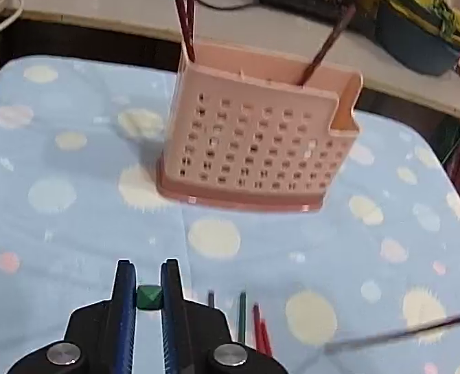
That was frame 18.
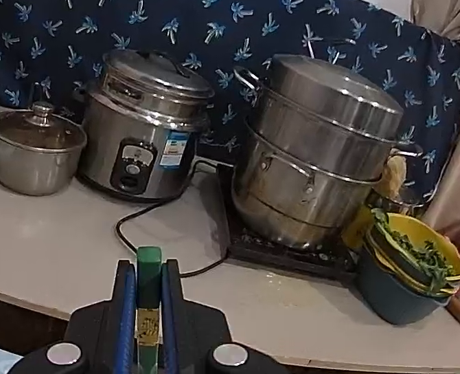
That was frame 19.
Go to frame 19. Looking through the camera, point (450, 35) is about 102.3 cm away.
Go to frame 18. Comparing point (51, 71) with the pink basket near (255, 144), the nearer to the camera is the pink basket near (255, 144).
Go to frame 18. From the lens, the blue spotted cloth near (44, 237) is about 33.9 cm away.
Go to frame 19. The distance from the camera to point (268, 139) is 74.0 cm.
